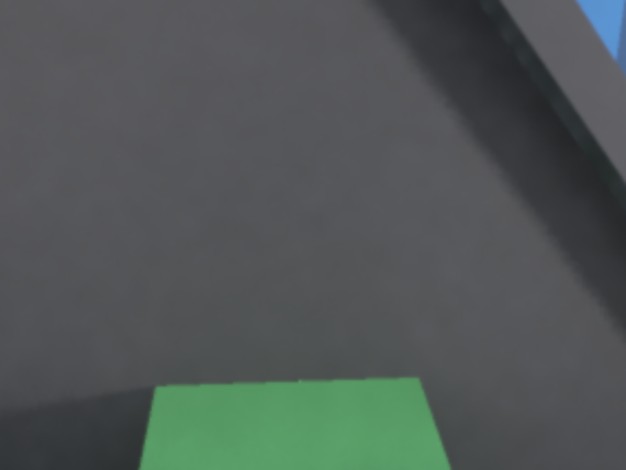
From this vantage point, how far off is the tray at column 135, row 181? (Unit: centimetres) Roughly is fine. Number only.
10

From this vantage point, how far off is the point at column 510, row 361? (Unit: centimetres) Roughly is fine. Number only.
11

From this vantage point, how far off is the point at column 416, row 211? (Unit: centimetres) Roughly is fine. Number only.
10

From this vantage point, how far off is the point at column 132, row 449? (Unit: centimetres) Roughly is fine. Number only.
11

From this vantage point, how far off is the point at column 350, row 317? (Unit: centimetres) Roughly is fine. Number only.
11

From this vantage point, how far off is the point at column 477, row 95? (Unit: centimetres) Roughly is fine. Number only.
10

